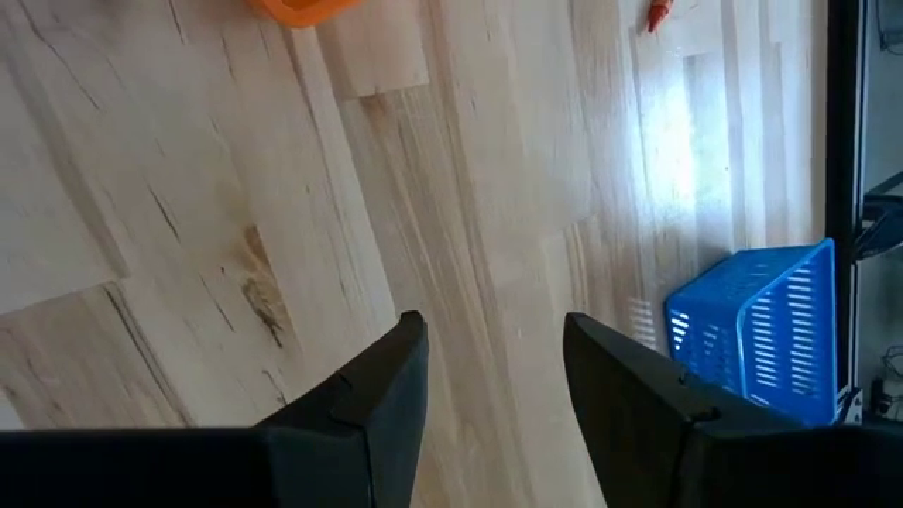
Input: Should the end effector go left or right so it's aligned with the blue basket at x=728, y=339?
Output: Right, I think.
Input: What is the remaining forward travel for the fingers to reach the blue basket (cm)? A rough figure will do.
Output: Approximately 14 cm.
Input: wrist camera vertical offset from the gripper axis to the blue basket
(in cm) A rough figure will do.
Output: Roughly 8 cm down.
